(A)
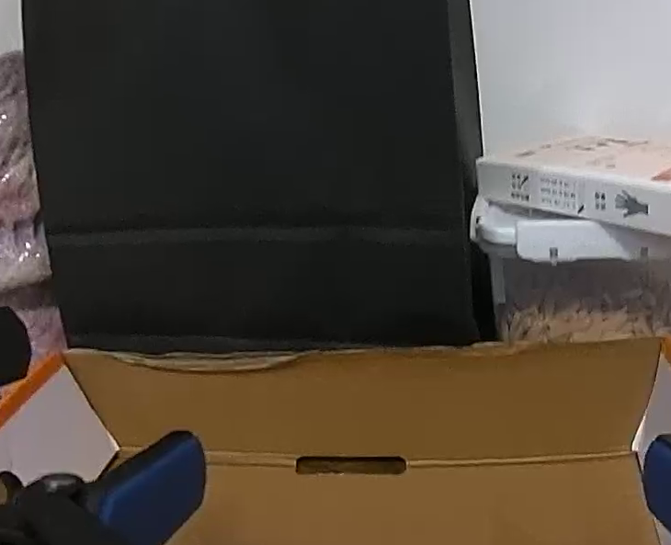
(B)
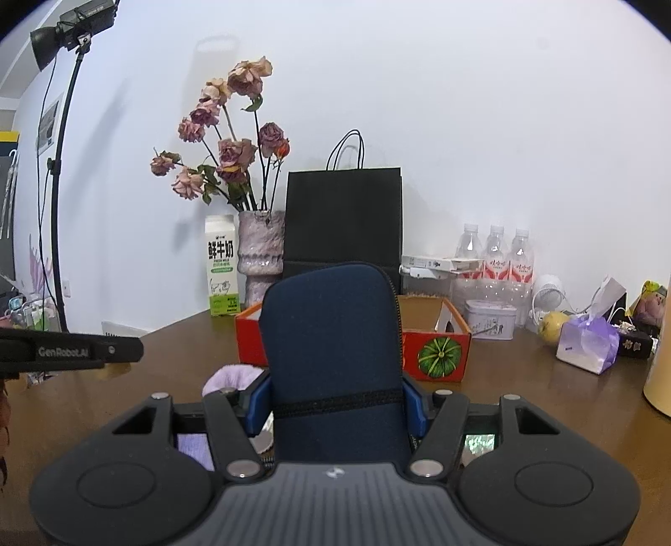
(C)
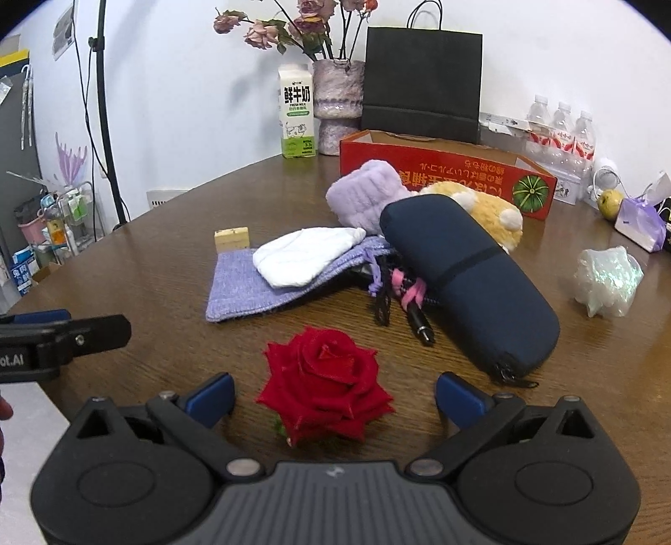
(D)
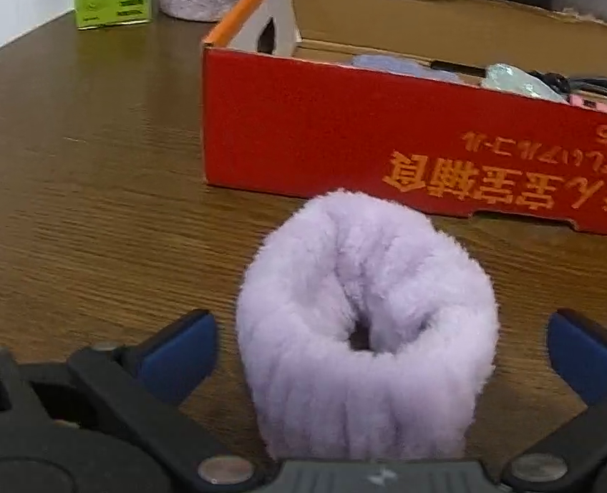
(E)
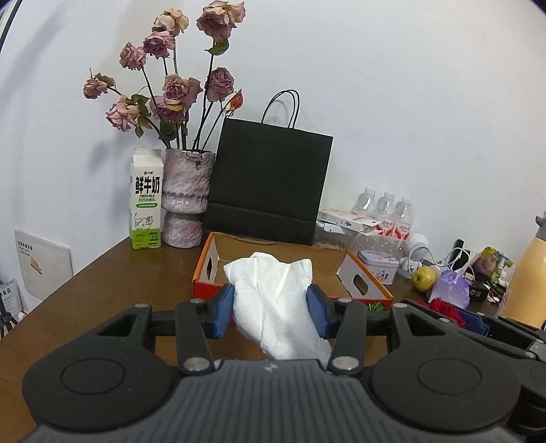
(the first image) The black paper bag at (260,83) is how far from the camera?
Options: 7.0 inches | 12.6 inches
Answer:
12.6 inches
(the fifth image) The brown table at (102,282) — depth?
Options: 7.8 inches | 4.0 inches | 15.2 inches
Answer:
15.2 inches
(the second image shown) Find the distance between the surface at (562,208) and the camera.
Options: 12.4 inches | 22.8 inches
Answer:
22.8 inches
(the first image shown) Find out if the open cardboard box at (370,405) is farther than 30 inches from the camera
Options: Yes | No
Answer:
No
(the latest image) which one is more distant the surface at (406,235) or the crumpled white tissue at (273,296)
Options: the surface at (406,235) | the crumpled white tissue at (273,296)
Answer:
the surface at (406,235)
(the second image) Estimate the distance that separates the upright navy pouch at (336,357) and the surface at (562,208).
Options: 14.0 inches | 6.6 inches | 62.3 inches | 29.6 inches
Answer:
29.6 inches
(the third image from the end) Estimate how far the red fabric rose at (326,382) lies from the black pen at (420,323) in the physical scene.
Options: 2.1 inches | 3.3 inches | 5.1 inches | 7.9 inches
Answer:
3.3 inches
